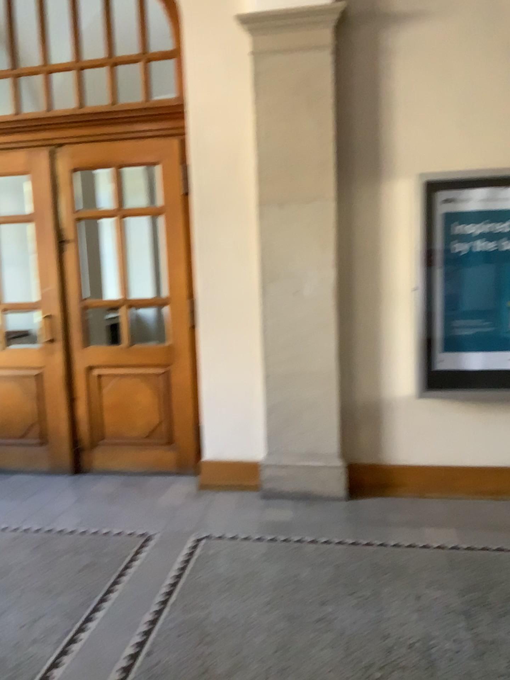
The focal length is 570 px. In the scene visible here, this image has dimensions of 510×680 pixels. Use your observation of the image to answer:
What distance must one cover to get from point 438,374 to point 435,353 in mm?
147

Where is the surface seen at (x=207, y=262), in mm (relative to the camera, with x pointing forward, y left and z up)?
(4109, 337, 502)

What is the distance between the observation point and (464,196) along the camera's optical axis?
12.1ft

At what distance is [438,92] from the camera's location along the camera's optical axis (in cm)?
374

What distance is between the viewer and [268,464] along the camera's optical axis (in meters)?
4.07

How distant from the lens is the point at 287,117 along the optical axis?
381cm

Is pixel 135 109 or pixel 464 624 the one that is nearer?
pixel 464 624

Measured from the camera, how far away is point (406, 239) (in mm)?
3748

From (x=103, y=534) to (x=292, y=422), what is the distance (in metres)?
1.44

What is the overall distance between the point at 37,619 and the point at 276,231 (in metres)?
2.65

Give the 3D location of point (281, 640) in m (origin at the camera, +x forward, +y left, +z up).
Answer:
(2.50, -0.12, -1.35)

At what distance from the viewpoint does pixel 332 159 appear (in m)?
3.88

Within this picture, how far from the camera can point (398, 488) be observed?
4055 millimetres

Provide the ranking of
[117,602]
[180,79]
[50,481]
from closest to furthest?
[117,602], [180,79], [50,481]

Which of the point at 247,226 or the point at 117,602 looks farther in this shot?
the point at 247,226

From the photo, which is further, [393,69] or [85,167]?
[85,167]

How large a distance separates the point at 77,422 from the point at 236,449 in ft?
4.59

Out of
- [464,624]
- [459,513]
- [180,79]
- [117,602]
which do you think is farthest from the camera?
[180,79]

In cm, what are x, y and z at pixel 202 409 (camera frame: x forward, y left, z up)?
(424, 39, -57)

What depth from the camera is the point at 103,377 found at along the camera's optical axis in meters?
4.59

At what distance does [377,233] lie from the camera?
3.90m

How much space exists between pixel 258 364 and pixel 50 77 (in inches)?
107

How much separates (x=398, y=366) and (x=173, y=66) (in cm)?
277
